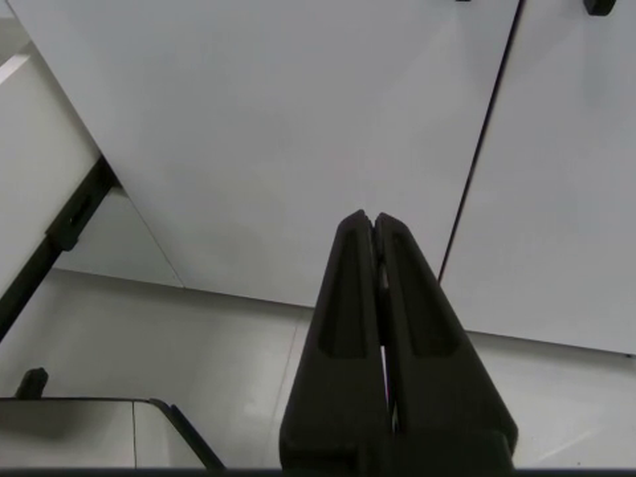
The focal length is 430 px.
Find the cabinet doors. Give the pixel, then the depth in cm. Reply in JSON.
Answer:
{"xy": [318, 146], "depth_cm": 41.6}

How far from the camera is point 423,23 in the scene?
303 mm

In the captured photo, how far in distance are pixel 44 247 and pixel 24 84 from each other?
15.6 centimetres

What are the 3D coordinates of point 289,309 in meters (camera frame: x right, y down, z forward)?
(-0.050, 0.131, 0.797)

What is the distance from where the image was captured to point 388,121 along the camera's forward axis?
37.5cm

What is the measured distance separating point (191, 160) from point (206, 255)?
188 mm

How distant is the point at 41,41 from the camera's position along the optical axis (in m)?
0.390

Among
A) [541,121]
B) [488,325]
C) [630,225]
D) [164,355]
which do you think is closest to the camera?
[541,121]

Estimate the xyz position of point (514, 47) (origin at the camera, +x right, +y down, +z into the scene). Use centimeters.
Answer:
(14.1, -13.7, 30.3)

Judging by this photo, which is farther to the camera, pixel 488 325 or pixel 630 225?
pixel 488 325

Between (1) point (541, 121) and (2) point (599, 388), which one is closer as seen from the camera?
(1) point (541, 121)

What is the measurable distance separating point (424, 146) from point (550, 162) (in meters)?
0.112

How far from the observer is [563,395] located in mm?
667

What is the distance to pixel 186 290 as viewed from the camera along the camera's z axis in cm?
83.8

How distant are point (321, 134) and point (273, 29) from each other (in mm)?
102

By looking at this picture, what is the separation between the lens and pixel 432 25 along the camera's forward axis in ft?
0.995

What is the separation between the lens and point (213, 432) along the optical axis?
2.236ft

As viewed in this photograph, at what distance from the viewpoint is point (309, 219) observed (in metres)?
0.506
